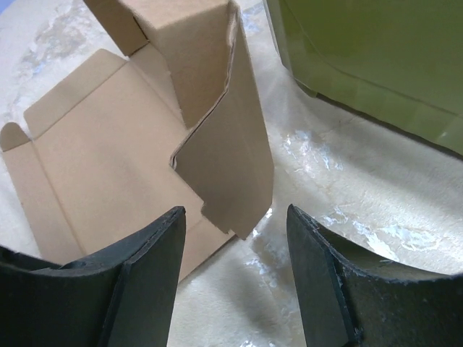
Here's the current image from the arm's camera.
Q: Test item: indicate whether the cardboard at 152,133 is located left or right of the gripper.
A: My answer: left.
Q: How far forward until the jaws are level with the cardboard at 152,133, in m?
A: About 0.112 meters along the axis.
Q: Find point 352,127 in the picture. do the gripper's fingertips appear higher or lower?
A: In the picture, the gripper's fingertips appear lower than point 352,127.
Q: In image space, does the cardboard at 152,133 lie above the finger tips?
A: Yes.
